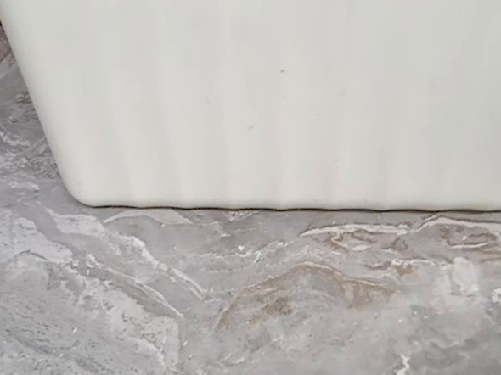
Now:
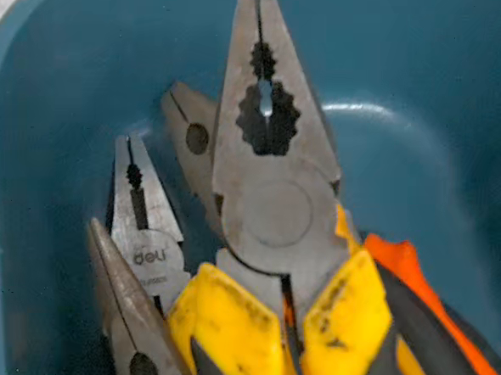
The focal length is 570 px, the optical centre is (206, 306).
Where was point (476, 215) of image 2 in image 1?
out of view
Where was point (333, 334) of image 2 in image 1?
out of view
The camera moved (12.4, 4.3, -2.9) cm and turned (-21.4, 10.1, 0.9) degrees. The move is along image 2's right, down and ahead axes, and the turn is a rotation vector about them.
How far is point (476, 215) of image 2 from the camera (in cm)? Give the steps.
Match in image 1: out of view, so can't triangulate
Estimated depth ~ 19.3 cm
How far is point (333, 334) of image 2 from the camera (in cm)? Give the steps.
Match in image 1: out of view, so can't triangulate
Estimated depth ~ 9.3 cm
